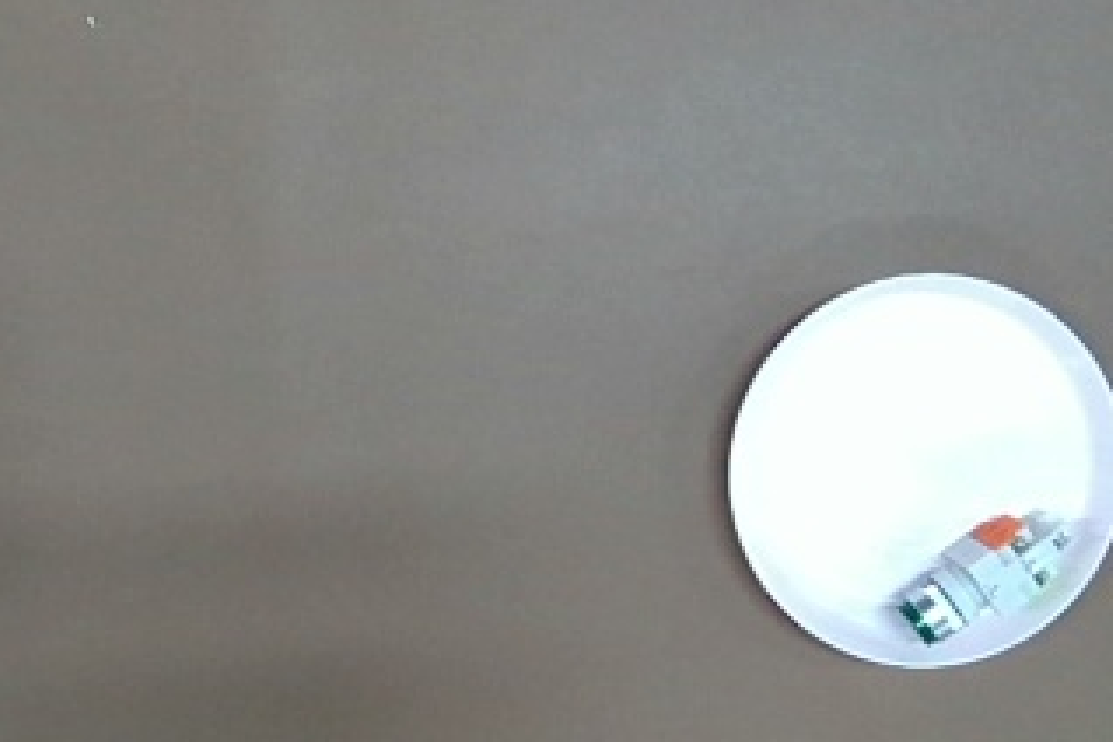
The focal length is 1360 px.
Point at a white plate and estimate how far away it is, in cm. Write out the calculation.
Pixel: (932, 404)
Edges: (786, 611), (1068, 329)
Size in the image = √((1068 - 786)² + (611 - 329)²) = 399 px
True size ≈ 18.5 cm
Depth = focal length × true size / size in the image = 1360 × 18.5 / 399 = 63.1 cm
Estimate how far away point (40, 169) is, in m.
0.643
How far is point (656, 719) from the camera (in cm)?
65.7
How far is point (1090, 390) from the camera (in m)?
0.628
